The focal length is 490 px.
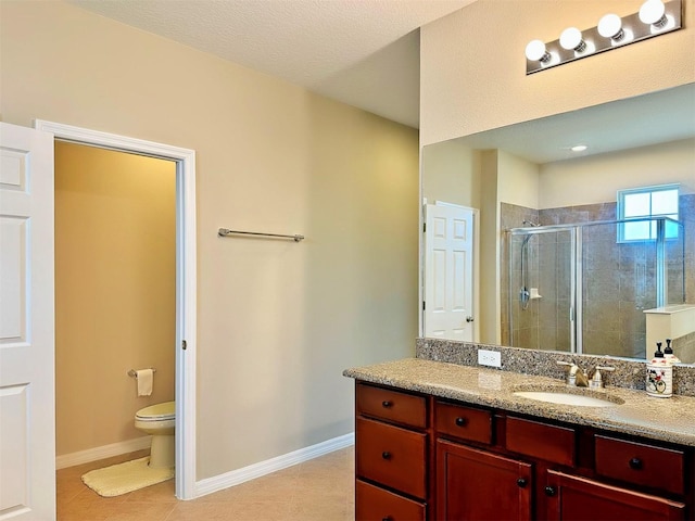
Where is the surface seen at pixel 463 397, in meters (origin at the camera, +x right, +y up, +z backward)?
(0.44, -0.52, -1.84)

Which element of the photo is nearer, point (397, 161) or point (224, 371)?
point (224, 371)

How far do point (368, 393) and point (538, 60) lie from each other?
66.5 inches

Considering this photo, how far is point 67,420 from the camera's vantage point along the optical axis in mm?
3387

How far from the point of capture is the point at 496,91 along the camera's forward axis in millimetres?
2371

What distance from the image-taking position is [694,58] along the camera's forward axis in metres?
1.80

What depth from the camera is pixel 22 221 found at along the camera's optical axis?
2234mm

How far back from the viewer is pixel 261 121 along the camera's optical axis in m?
3.26

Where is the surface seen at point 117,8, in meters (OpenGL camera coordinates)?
(-1.16, 1.28, -2.46)

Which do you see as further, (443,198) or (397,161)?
(397,161)

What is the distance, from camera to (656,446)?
143cm

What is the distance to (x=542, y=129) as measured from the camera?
224 centimetres

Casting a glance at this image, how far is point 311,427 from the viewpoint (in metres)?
3.57

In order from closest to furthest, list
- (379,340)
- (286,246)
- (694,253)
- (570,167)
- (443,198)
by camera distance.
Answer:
(694,253) < (570,167) < (443,198) < (286,246) < (379,340)

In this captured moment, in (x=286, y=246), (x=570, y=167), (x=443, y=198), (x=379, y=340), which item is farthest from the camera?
(x=379, y=340)

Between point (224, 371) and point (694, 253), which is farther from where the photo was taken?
point (224, 371)

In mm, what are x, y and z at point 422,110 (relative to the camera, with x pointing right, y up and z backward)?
(415, 827, -2674)

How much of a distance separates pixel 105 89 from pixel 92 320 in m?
1.75

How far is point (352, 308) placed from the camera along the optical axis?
3.85 meters

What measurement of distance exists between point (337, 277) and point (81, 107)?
2.01 meters

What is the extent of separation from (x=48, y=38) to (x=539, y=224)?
253cm

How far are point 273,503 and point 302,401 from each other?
2.65ft

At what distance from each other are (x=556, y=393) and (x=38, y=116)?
2.68 metres
